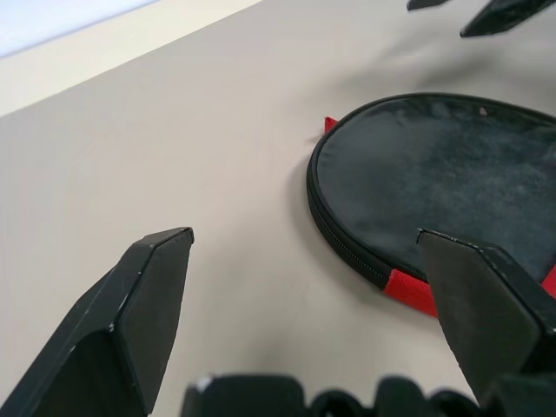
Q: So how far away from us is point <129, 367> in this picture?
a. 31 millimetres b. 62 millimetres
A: b
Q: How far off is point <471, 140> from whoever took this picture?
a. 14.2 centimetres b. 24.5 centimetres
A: b
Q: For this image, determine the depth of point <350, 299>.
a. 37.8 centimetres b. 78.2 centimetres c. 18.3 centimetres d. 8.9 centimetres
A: c
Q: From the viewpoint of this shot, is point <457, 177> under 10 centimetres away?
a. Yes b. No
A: b
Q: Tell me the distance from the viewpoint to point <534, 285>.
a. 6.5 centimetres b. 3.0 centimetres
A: a
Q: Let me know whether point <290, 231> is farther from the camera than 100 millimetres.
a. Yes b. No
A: a
